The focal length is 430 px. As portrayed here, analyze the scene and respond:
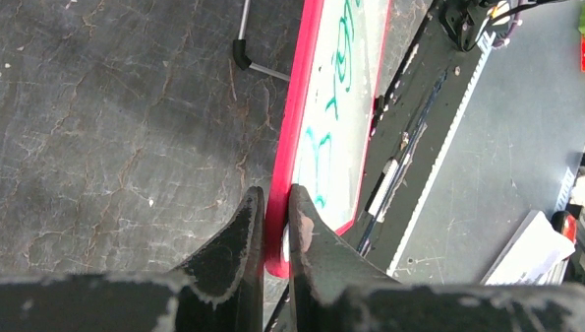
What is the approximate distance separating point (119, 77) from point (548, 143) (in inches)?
27.76

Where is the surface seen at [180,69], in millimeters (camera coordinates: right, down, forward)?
(-88, -75, 326)

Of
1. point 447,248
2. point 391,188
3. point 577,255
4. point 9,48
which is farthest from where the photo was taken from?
point 577,255

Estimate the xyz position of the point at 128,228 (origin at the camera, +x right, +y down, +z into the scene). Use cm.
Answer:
(-12.2, 4.6, 31.5)

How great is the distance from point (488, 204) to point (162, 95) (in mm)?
499

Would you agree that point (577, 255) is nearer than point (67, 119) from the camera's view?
No

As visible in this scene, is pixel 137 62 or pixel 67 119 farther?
pixel 137 62

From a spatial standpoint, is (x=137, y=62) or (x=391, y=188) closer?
(x=137, y=62)

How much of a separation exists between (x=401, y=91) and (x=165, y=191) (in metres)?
0.295

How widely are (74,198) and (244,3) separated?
205mm

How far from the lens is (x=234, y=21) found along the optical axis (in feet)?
1.150

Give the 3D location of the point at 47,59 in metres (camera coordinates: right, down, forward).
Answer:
(-0.161, -0.070, 0.271)

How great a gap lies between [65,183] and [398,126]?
35.0 cm

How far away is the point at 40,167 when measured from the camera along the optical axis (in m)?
0.275

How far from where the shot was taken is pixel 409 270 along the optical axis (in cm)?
52.1

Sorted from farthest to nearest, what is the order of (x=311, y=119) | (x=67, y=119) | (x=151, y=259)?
(x=151, y=259) → (x=67, y=119) → (x=311, y=119)

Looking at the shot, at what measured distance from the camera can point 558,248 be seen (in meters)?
0.687

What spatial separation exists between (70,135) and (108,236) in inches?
3.05

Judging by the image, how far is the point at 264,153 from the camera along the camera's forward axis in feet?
1.250

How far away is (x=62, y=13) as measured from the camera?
0.896ft

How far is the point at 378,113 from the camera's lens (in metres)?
0.469

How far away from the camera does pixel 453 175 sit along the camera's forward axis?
22.18 inches

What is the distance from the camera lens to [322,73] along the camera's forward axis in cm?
15.2
